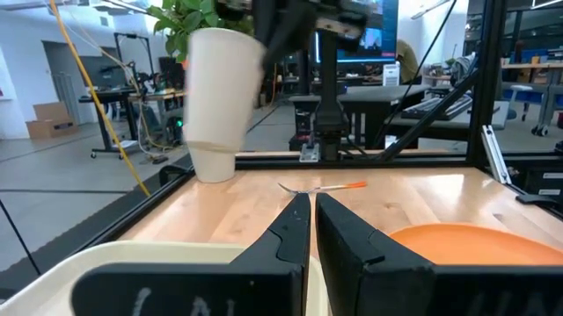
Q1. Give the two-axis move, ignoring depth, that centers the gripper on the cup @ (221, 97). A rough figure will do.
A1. Left: 0.07 meters; up: 0.02 meters.

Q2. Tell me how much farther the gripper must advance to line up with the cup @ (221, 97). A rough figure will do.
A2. 0.17 meters.

